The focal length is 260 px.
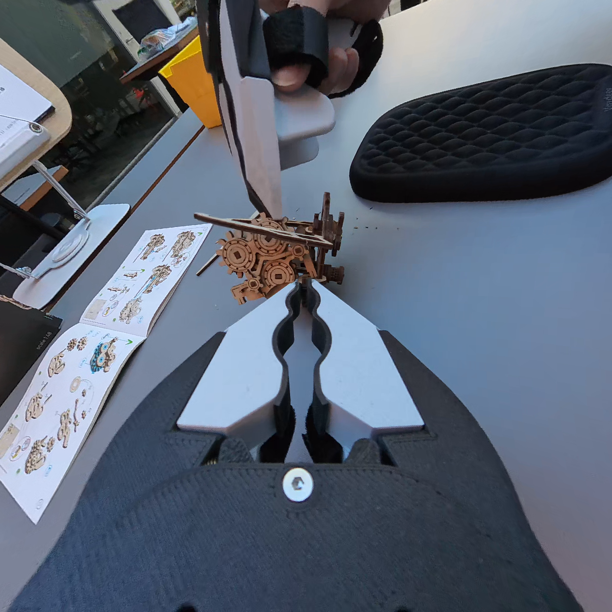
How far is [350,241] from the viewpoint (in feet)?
0.70

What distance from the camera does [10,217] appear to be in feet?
3.19

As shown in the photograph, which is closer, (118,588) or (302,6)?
(118,588)

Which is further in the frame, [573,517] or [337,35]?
[337,35]

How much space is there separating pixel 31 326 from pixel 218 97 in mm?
342

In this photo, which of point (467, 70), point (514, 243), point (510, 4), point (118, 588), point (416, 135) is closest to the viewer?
point (118, 588)

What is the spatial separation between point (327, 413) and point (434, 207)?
19.1cm

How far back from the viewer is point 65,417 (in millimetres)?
234

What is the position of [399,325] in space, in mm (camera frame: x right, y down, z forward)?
(59, 13, 162)

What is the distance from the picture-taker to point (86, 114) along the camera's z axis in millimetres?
3459

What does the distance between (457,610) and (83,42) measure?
528.6 cm

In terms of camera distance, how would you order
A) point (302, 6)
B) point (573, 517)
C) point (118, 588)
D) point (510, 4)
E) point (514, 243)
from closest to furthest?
point (118, 588) < point (573, 517) < point (302, 6) < point (514, 243) < point (510, 4)

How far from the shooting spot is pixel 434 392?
7.2cm

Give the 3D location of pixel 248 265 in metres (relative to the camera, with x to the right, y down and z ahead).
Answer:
(-0.035, -0.024, 0.156)

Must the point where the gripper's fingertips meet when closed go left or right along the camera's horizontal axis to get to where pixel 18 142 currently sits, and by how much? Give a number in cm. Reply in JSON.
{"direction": "left", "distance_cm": 35.8}

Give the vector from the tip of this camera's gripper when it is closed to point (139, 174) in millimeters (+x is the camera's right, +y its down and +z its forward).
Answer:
(-349, -260, 385)

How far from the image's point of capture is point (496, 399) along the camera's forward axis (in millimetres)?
126

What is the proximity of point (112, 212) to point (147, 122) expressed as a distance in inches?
193.30

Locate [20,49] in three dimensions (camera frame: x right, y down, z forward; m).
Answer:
(-3.052, -2.745, 2.745)

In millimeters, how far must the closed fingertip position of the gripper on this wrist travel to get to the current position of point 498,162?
154

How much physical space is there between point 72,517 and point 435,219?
227mm

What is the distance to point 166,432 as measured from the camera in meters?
0.06

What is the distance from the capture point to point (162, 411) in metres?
0.07

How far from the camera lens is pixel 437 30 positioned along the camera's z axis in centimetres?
34.2

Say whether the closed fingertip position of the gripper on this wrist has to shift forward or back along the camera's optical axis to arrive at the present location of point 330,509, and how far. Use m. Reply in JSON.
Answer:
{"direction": "back", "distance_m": 0.106}

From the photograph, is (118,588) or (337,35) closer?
(118,588)
